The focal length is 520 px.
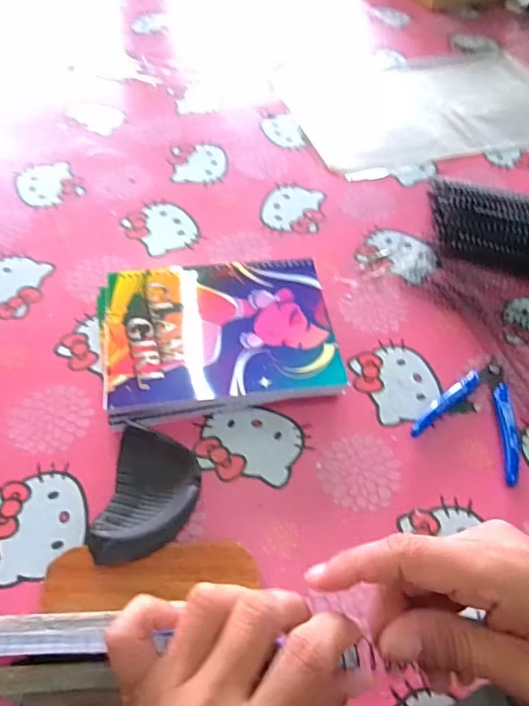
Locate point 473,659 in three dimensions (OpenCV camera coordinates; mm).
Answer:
(78, 115, 195)

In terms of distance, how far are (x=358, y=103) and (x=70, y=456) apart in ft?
2.05

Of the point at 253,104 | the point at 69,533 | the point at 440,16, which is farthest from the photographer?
the point at 440,16

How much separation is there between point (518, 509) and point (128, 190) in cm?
51.1

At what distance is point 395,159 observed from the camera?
2.175 feet

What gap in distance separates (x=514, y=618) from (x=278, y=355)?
0.28m

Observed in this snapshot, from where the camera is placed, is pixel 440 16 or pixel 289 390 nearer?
pixel 289 390

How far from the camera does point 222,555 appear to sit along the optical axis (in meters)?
0.37

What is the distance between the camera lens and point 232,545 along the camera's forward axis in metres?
0.37

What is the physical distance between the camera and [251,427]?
43.3 centimetres

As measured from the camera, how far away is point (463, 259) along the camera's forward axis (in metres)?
0.55

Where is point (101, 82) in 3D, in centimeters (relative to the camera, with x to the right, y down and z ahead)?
(-23.5, -38.9, 73.7)

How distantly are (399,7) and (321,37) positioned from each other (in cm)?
20.1

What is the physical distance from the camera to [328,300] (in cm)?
52.2

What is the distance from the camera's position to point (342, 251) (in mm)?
564

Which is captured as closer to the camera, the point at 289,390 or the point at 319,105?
the point at 289,390

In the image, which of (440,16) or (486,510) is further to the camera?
(440,16)

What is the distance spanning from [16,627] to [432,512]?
297 millimetres

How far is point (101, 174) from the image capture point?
0.62 metres

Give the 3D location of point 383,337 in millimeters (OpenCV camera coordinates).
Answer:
(113, -15, 500)

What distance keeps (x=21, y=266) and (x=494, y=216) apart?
499mm

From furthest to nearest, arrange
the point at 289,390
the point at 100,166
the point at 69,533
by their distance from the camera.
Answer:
1. the point at 100,166
2. the point at 289,390
3. the point at 69,533

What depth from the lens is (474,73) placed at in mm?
805
